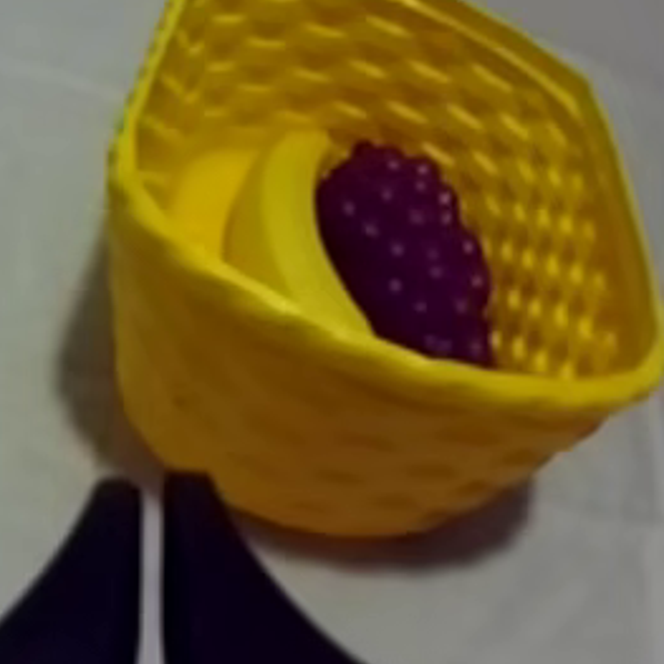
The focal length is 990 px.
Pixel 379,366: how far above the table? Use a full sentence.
Relative to the table, the height of pixel 379,366 is 10.3 cm.
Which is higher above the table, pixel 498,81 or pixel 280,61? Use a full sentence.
The one that's higher is pixel 498,81.
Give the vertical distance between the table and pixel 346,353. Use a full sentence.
Measured up from the table, pixel 346,353 is at 10.4 cm.
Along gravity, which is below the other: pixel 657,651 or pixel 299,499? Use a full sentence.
Of pixel 657,651 and pixel 299,499, pixel 657,651 is lower.
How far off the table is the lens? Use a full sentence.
The lens's height over the table is 26.8 cm.
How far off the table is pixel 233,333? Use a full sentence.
Pixel 233,333 is 9.1 cm above the table.
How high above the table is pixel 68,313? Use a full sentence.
Measured up from the table, pixel 68,313 is at 0.0 cm.
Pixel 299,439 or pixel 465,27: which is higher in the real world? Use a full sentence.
Of pixel 299,439 and pixel 465,27, pixel 465,27 is higher.
